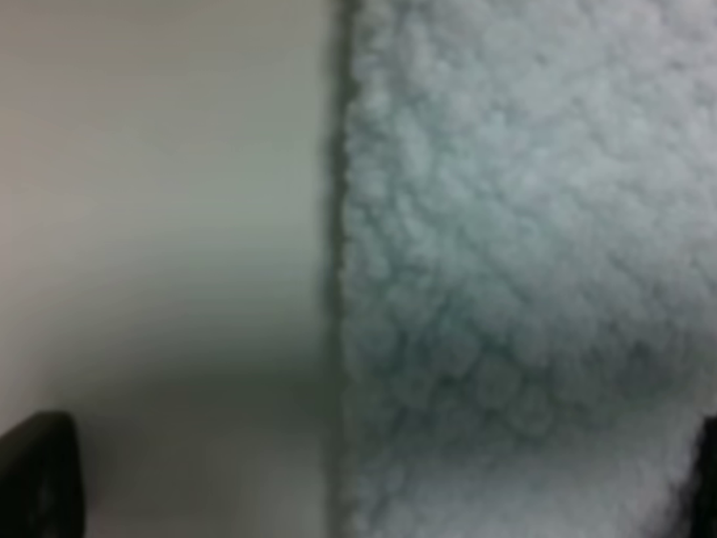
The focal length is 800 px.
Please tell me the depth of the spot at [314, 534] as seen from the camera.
Its depth is about 123 mm.

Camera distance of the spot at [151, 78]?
Depth: 98 mm.

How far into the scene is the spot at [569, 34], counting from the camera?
Depth: 88 mm.

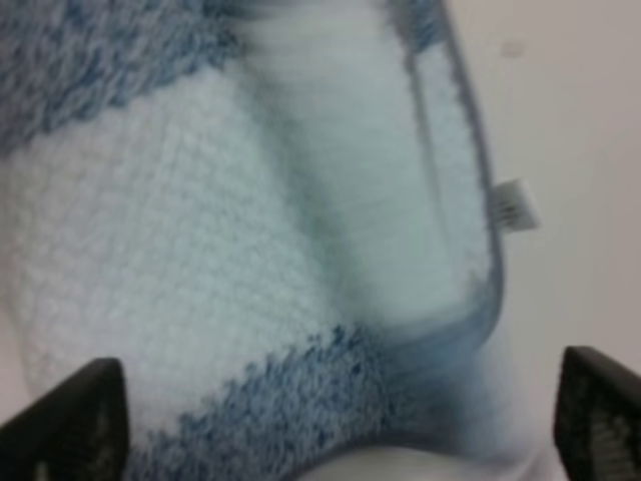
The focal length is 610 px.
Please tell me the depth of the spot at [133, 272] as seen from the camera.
Its depth is about 192 mm.

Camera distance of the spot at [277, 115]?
Depth: 199 mm.

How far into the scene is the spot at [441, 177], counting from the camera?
Depth: 223 mm.

